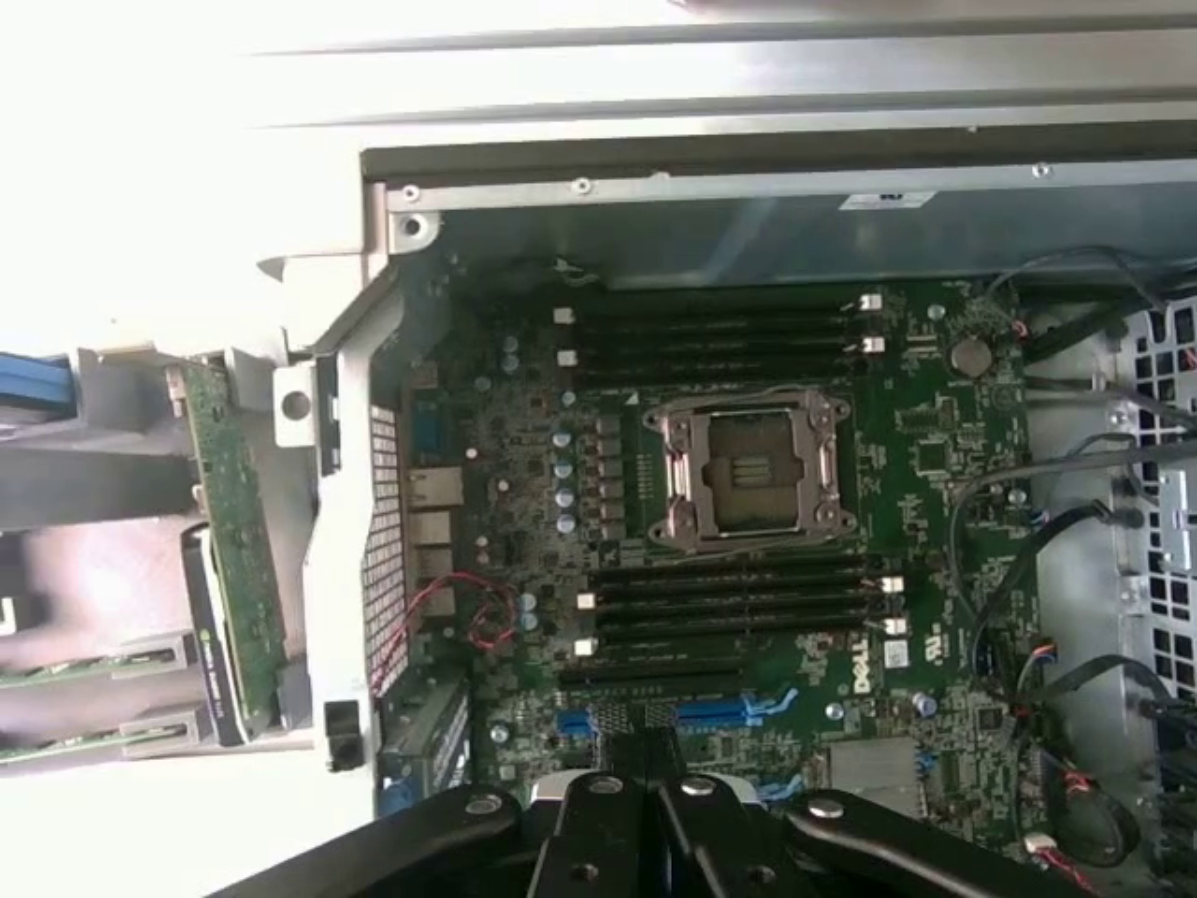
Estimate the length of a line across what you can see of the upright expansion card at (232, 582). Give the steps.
True span ≈ 15.5 cm
Opposite edges: (194, 364), (258, 731)
Apparent span = √((258 − 194)² + (731 − 364)²) = 373 px
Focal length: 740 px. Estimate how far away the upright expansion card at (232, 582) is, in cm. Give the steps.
Distance = focal length × true span / apparent span = 740 × 15.5 / 373 = 30.8 cm
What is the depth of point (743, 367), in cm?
36.1
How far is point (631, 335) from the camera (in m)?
0.360
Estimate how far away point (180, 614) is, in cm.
36.5
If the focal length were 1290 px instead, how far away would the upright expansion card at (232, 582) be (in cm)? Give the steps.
Distance = focal length × true span / apparent span = 1290 × 15.5 / 373 = 53.6 cm
